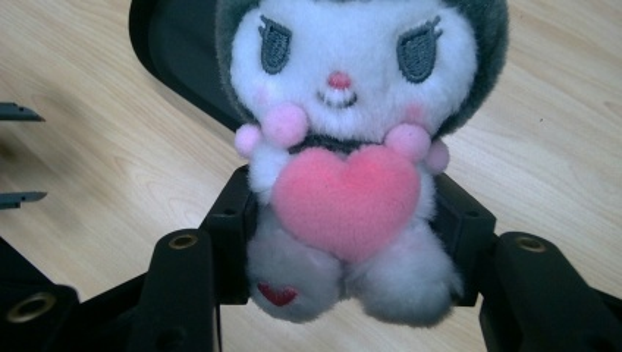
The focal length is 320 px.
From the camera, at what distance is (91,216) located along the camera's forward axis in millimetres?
323

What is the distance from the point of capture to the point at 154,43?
0.330 metres

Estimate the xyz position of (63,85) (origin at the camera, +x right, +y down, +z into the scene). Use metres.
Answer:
(-0.267, -0.097, 0.342)

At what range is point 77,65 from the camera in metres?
0.342

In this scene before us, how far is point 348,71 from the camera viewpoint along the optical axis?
0.059 meters

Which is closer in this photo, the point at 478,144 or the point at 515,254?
the point at 515,254

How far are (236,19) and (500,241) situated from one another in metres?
0.073

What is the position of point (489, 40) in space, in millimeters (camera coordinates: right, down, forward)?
(35, -27, 62)

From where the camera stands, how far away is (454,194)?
0.083 metres

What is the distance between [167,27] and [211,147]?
138 millimetres

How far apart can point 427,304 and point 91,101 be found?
389 mm

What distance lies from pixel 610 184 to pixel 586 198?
0.076 feet

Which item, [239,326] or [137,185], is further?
[137,185]

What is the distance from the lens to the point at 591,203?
0.866ft

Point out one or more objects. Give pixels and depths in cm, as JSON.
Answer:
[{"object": "white-faced plush toy", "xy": [345, 169], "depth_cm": 6.0}]

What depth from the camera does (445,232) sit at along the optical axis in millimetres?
77

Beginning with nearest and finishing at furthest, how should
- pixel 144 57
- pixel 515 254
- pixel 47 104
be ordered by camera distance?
pixel 515 254
pixel 144 57
pixel 47 104

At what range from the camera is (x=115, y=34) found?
0.339 meters
